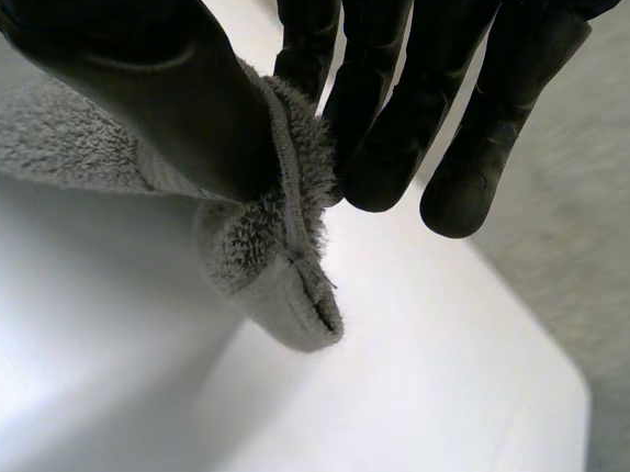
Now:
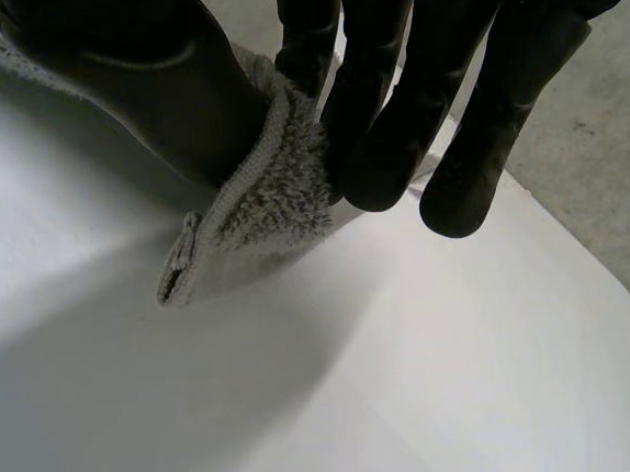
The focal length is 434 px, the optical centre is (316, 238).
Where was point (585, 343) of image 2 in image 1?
[511, 430]
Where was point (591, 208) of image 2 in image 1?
[556, 303]
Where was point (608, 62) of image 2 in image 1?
[574, 190]
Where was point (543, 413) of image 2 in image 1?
out of view
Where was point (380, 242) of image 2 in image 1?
[351, 355]
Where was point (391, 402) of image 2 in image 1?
out of view
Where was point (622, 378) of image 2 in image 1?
[539, 460]
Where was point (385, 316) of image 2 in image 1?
[344, 415]
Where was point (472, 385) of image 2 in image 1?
[396, 465]
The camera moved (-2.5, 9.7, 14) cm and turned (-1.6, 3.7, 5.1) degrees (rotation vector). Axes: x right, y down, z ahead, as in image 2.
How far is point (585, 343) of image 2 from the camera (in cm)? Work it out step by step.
Match in image 1: (511, 430)
Lens distortion: small
With the camera's turn undone = (511, 430) rotated by (1.6, -3.7, -5.1) degrees = (491, 395)
Shift in x = 491 - 585 = -94 px
Pixels from centre = 491 - 316 = 175 px
Depth = (focal length × move right - pixels from centre × move ahead) / shift = (434 × (-2.5) - 175 × 14) / (-94) = (-1085 - 2450) / (-94) = -3535 / (-94) = 37.6 cm
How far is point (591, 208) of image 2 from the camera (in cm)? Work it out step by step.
Match in image 1: (556, 303)
Lens distortion: small
With the camera's turn undone = (556, 303) rotated by (1.6, -3.7, -5.1) degrees = (524, 269)
Shift in x = 524 - 591 = -67 px
Pixels from centre = 524 - 316 = 208 px
Depth = (focal length × move right - pixels from centre × move ahead) / shift = (434 × (-2.5) - 208 × 14) / (-67) = (-1085 - 2912) / (-67) = -3997 / (-67) = 59.7 cm
